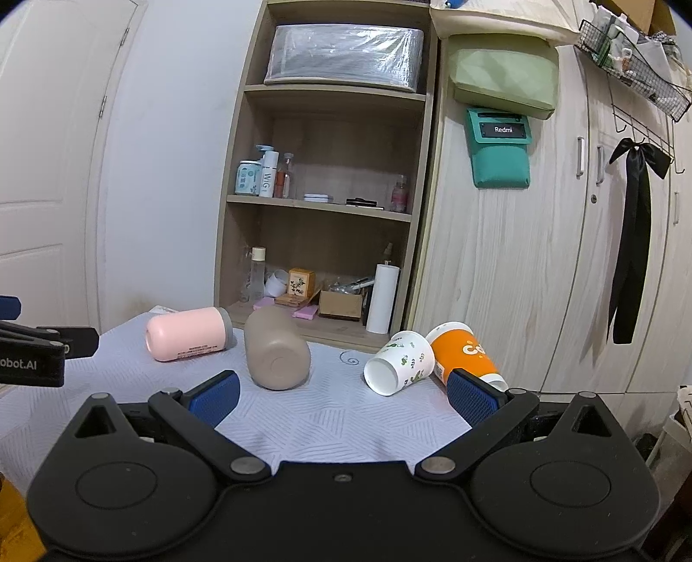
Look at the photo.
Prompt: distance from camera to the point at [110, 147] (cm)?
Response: 106.8 centimetres.

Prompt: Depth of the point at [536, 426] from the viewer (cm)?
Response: 7.5 centimetres.

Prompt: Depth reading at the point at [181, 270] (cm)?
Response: 119.9 centimetres.

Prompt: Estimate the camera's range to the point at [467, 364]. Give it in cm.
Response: 38.2 centimetres.

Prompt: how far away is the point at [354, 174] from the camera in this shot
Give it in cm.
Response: 96.2 centimetres.

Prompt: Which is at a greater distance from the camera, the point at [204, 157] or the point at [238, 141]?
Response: The point at [204, 157].

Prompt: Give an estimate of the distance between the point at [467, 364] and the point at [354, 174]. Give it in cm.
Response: 76.1 centimetres.

